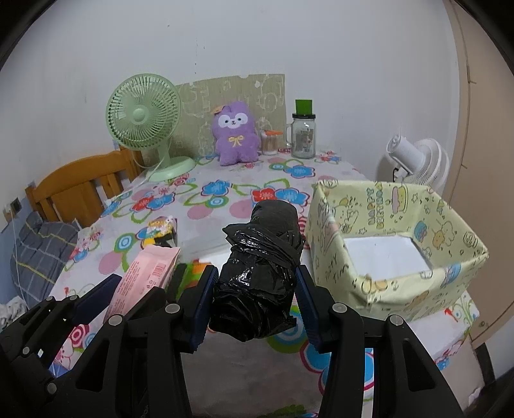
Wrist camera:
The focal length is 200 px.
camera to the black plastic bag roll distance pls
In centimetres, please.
9.4cm.
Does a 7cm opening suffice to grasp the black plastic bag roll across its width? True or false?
True.
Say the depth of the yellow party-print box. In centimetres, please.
24.3cm.
